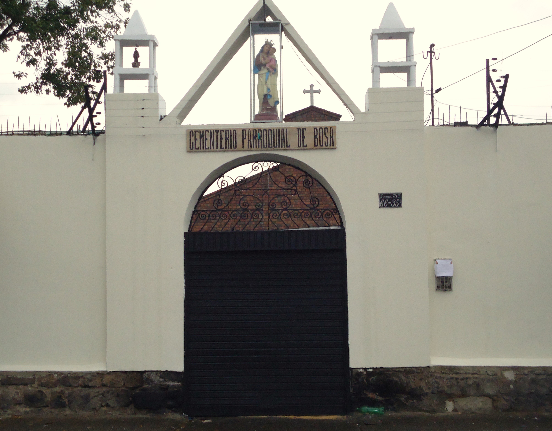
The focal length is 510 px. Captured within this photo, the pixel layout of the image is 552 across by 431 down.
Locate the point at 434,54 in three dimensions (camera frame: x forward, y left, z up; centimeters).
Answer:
(1731, -541, 549)

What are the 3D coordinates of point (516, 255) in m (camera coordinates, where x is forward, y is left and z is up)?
(7.08, -3.35, -0.55)

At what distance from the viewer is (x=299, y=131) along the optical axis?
714 centimetres

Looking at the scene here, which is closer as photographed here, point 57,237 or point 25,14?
point 57,237

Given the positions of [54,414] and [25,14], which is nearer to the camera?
[54,414]

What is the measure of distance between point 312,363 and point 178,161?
3.36 meters

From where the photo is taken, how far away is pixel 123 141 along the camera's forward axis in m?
7.14

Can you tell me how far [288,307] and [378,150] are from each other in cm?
253

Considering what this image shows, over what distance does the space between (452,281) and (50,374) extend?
569 centimetres

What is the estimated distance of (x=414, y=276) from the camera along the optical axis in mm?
6914

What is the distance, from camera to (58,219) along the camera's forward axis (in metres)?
7.24

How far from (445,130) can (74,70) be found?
29.5ft

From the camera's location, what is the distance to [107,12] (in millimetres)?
12289

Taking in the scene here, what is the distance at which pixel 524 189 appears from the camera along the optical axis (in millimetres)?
7133

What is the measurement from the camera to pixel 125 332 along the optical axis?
6.95 metres

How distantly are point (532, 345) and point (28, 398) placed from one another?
273 inches

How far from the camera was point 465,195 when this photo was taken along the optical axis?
7.16m

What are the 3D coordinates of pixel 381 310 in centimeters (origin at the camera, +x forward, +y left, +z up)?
(690, -143, -128)

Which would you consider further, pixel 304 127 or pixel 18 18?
pixel 18 18

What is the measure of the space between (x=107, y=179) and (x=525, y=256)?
5.92 metres

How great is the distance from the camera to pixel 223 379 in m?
7.01
